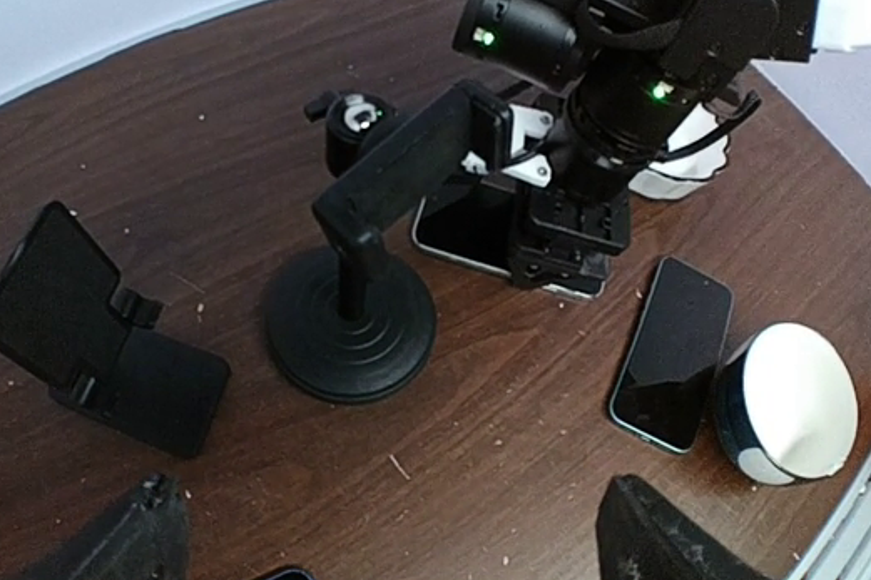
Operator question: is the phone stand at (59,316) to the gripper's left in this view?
Yep.
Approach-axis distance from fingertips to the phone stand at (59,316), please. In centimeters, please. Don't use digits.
Twelve centimetres.
